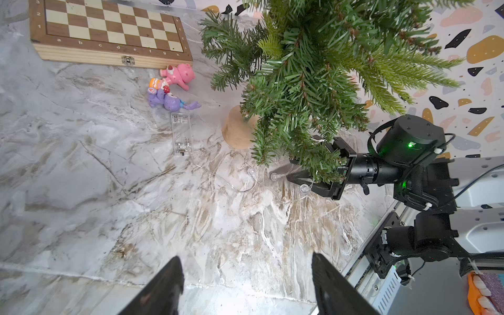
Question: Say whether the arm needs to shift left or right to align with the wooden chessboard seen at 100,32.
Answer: Left

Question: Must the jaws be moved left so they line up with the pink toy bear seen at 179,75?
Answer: Yes

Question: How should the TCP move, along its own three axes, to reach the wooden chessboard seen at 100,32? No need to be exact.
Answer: Left by 26 cm, up by 14 cm, forward by 31 cm

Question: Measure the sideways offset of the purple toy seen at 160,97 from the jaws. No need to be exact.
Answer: Left by 16 cm

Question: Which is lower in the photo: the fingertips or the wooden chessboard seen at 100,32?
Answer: The fingertips

